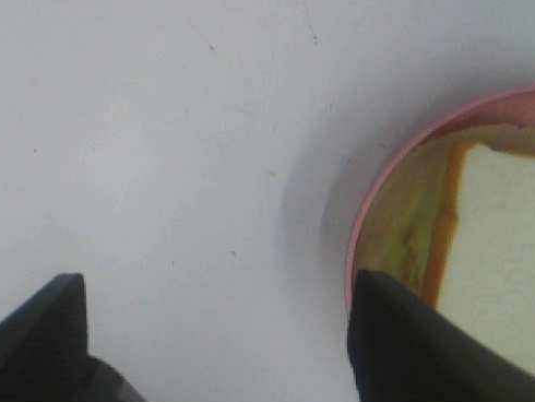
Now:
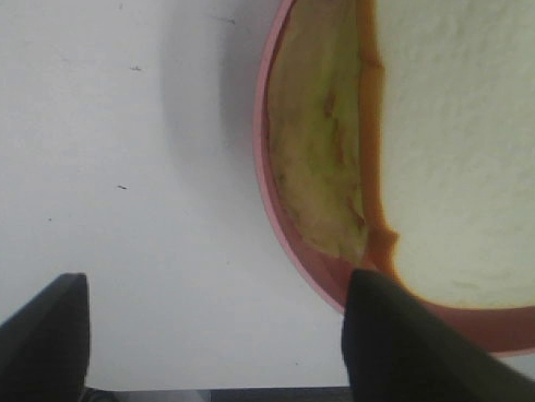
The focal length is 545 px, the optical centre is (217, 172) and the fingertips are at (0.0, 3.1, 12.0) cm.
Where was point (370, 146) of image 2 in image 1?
[435, 269]
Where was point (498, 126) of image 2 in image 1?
[530, 279]
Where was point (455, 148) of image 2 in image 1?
[497, 287]
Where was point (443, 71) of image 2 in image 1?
[498, 232]
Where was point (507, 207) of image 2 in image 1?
[527, 340]
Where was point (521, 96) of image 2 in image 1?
out of view
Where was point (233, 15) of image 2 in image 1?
[350, 156]
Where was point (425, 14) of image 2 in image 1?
[493, 191]
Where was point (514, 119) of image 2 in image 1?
out of view
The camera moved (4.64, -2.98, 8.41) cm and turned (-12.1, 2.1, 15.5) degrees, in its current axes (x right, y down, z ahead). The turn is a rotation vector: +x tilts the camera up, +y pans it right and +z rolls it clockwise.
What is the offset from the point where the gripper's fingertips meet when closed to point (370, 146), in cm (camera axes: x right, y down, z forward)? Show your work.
In image 1: (435, 269)
Lens distortion: small
Without the rotation = (435, 269) rotated by (12.1, -2.1, -15.5) degrees = (414, 96)
Parallax in y = 96 - 146 = -50 px
Pixels from centre = 96 - 172 = -76 px
Depth = (focal length * move down - pixels from centre * move ahead) / parallax = (545 * (-2.98) - (-76) * 8.41) / (-50) = (-1624.1 - (-639.16)) / (-50) = -984.94 / (-50) = 19.7 cm
Right of the camera = (x - centre x) * depth / focal length = (370 - 217) * 19.7 / 545 = 5.5 cm
Down from the camera = (y - centre y) * depth / focal length = (146 - 172) * 19.7 / 545 = -0.9 cm
Offset = (right, down, depth) - fingertips = (5.5, -0.9, 19.7) - (0.0, 3.1, 12.0) = (5.5, -4.0, 7.7) cm
Would closing now pinch that exact spot? no
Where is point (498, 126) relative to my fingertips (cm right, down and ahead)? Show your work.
In image 1: (530, 279)
Lens distortion: small
Without the rotation = (530, 279) rotated by (12.1, -2.1, -15.5) degrees = (505, 81)
Parallax in y = 81 - 126 = -45 px
Pixels from centre = 81 - 172 = -91 px
Depth = (focal length * move down - pixels from centre * move ahead) / parallax = (545 * (-2.98) - (-91) * 8.41) / (-45) = (-1624.1 - (-765.31)) / (-45) = -858.79 / (-45) = 19.1 cm
Right of the camera = (x - centre x) * depth / focal length = (498 - 217) * 19.1 / 545 = 9.8 cm
Down from the camera = (y - centre y) * depth / focal length = (126 - 172) * 19.1 / 545 = -1.6 cm
Offset = (right, down, depth) - fingertips = (9.8, -1.6, 19.1) - (0.0, 3.1, 12.0) = (9.8, -4.7, 7.1) cm
Would closing now pinch that exact spot? no
